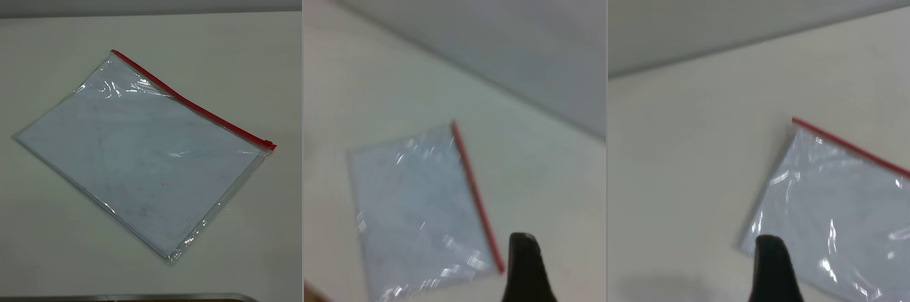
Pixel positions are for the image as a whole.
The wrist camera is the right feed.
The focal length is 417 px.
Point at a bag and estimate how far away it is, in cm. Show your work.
Position in the image: (840, 205)
Edges: (822, 289), (883, 159)
Apparent span = √((883 - 822)² + (289 - 159)²) = 144 px
Real span ≈ 23.1 cm
Distance from the camera = focal length × real span / apparent span = 417 × 23.1 / 144 = 66.9 cm
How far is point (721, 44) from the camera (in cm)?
71.7
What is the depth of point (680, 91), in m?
0.707
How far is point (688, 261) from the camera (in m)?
0.628
